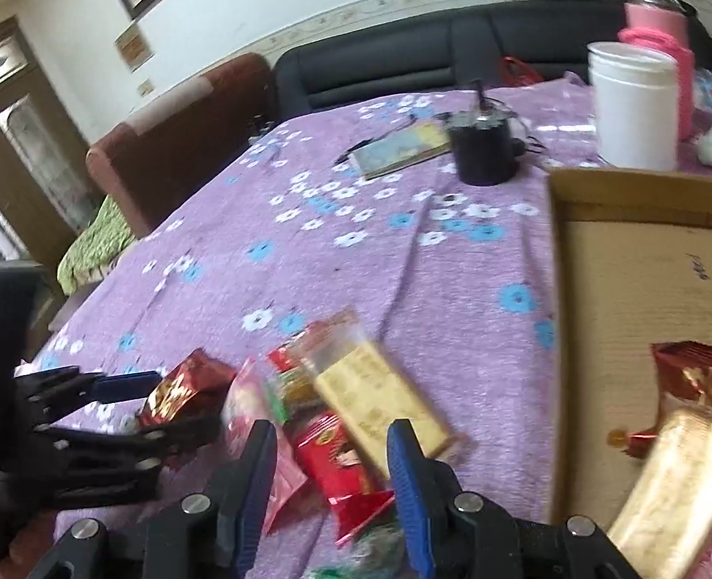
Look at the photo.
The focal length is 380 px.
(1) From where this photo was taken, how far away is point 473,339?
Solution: 0.194 metres
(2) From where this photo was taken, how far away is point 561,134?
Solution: 0.328 metres
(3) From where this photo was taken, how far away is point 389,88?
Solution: 1.291 metres
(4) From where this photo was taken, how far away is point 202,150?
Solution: 1.398 metres
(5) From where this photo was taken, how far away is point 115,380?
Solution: 0.215 metres
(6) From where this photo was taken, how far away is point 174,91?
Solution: 1.304 metres
